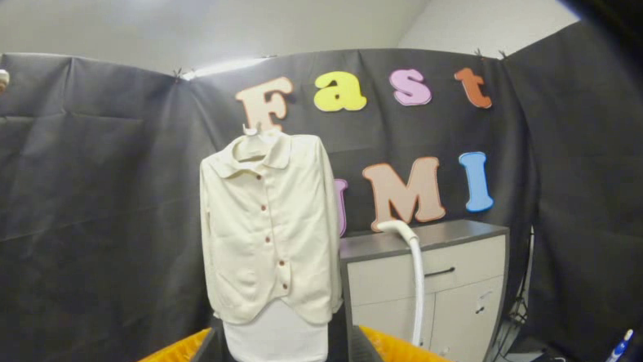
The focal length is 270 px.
[request] For this photo, is pixel column 180, row 230 or the grey cabinet located at column 436, row 282 closer to the camera?
[reply] the grey cabinet located at column 436, row 282
[request] How far off is pixel column 249, row 243 from pixel column 232, row 332?
[reply] roughly 14.0 inches
[request] What's the depth to pixel column 232, row 332?
[reply] roughly 27.2 inches
[request] Estimate depth: the cream button-up jacket located at column 268, row 228.
[reply] roughly 29.1 inches
[request] Please report the distance between the lens and pixel column 409, row 68.
[reply] roughly 46.4 inches
[request] Work out how far pixel column 290, row 31 is from the camera's viewpoint.
[reply] roughly 46.5 inches
[request] The grey cabinet located at column 436, row 282 from the cream button-up jacket located at column 268, row 228, distance?
[reply] roughly 20.5 inches
[request] What is the distance between pixel column 180, row 230 and pixel column 207, row 261, measured point to point?
[reply] roughly 8.0 inches
